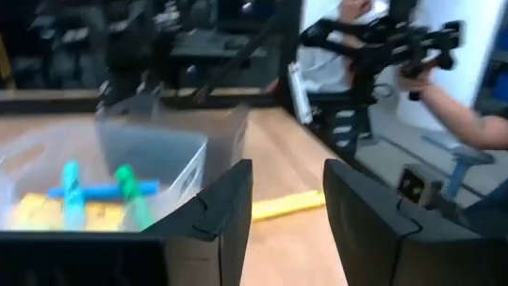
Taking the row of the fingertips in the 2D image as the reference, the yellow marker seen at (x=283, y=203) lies below it.
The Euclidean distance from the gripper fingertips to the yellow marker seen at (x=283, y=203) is 0.30 metres.
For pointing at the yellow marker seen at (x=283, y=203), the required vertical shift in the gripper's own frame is down.
